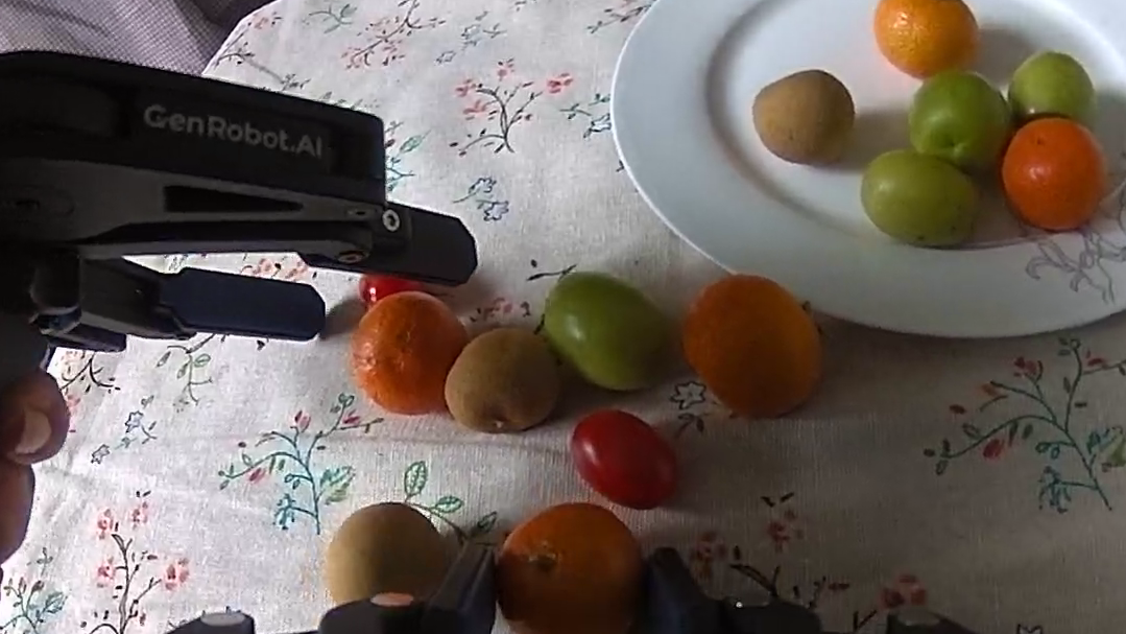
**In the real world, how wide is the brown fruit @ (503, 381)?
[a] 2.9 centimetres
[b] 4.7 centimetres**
[a]

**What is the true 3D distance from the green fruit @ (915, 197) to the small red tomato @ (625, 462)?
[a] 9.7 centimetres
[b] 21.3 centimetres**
[a]

